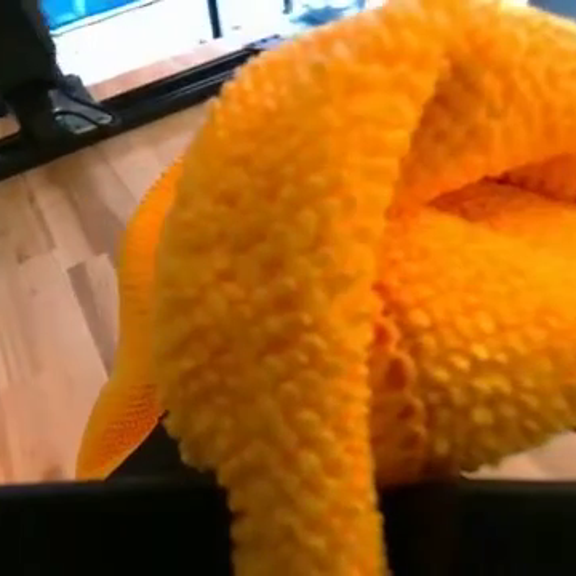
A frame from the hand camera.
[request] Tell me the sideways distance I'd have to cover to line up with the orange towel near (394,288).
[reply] right by 12mm
